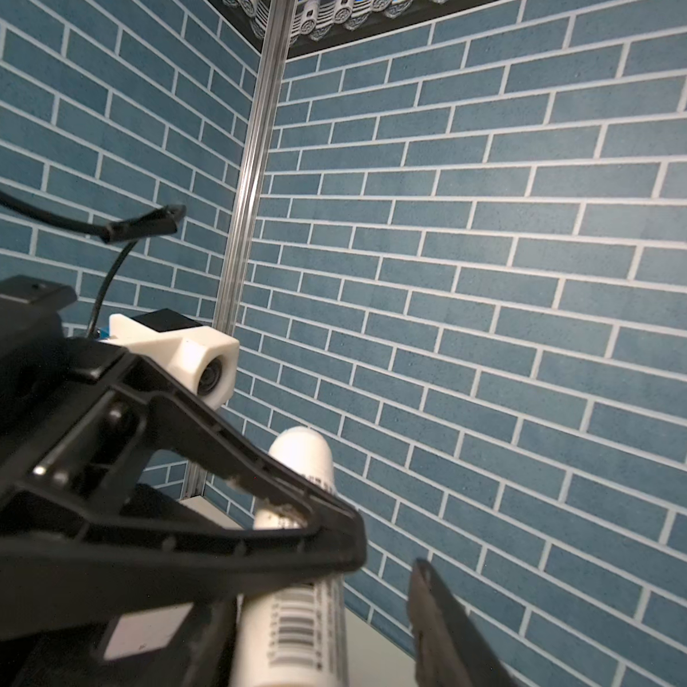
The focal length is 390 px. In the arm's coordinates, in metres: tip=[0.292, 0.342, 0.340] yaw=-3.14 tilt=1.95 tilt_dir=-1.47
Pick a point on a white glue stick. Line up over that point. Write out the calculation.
White glue stick: pixel (291, 640)
Where the gripper would land: (313, 581)
Gap right in the picture ≈ -0.005 m
Gap up in the picture ≈ -0.015 m
Picture right, in the arm's axes = (cos(yaw), sin(yaw)) = (cos(-3.14), sin(-3.14)) = (-1.000, -0.002)
Picture up, in the arm's axes = (-sin(yaw), cos(yaw)) = (0.002, -1.000)
Move = gap right · picture right + gap up · picture up = -0.005 · (-1.000, -0.002) + (-0.015) · (0.002, -1.000) = (0.005, 0.015) m
Target = tip + move = (0.292, 0.342) + (0.005, 0.015) = (0.297, 0.357) m
Length of the move = √(0.005² + 0.015²) = 0.016 m
Lined up to begin with (within 0.02 m)? 0.016 < 0.02, so yes
